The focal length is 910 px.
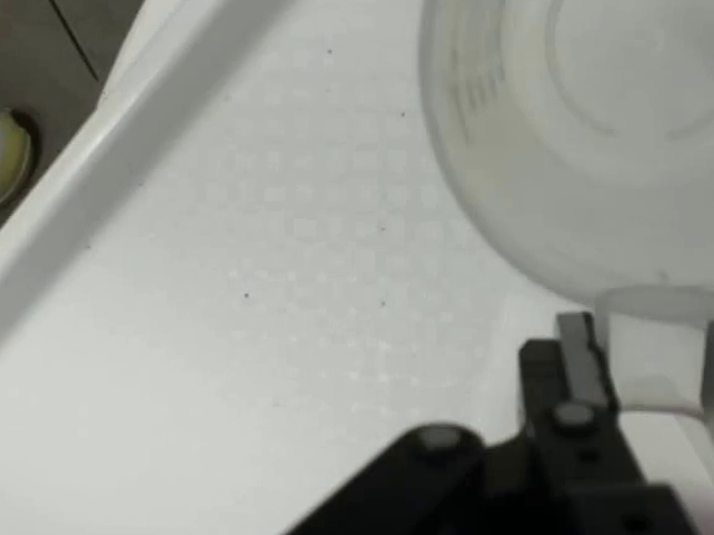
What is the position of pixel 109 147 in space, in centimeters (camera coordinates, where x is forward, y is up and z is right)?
(33.4, 4.2, -8.5)

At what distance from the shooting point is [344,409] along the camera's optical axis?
0.338m

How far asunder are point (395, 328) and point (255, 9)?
0.393 feet

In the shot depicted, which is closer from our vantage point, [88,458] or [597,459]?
[597,459]

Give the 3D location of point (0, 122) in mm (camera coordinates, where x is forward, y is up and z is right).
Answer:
(1484, 221, -535)

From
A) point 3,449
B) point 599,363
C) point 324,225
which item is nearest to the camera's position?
point 599,363

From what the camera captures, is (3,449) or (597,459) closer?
(597,459)

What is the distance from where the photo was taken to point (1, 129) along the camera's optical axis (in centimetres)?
147.9

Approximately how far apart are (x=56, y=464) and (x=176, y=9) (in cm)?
19.4

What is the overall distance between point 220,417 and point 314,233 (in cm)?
8.3

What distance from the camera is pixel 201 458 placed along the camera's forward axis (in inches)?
14.39

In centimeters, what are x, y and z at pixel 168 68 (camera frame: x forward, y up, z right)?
(32.1, 6.7, -6.2)

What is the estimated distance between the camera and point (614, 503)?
0.326 ft

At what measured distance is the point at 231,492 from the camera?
0.362 metres

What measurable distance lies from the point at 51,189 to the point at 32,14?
1.274m

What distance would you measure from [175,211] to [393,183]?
3.44 inches

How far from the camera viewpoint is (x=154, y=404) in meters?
0.370

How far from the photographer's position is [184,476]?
1.213 ft

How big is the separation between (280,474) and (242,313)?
0.207 feet

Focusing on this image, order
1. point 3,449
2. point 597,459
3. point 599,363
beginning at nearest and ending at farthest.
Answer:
point 597,459
point 599,363
point 3,449

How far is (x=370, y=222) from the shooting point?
32.4 centimetres

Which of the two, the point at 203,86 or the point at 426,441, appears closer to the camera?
the point at 426,441

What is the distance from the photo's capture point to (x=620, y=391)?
0.156m
